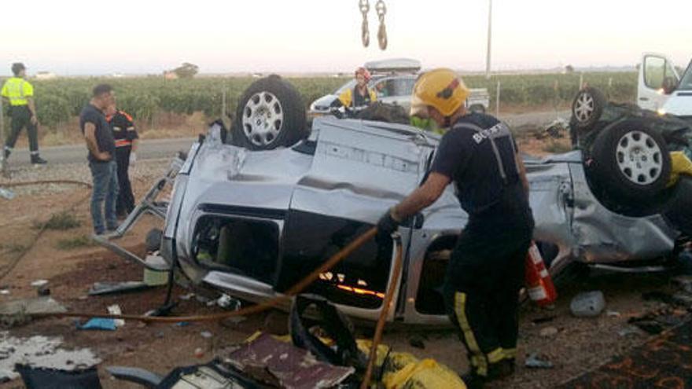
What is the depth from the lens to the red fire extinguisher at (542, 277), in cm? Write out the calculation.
Opposite edges: (531, 242), (553, 302)
Physical size across the view: about 38.8 cm
Apparent size = sqrt((553 - 531)^2 + (302 - 242)^2) = 64 px
Focal length: about 730 px
Depth = focal length * physical size / apparent size = 730 * 38.8 / 64 = 442.6 cm
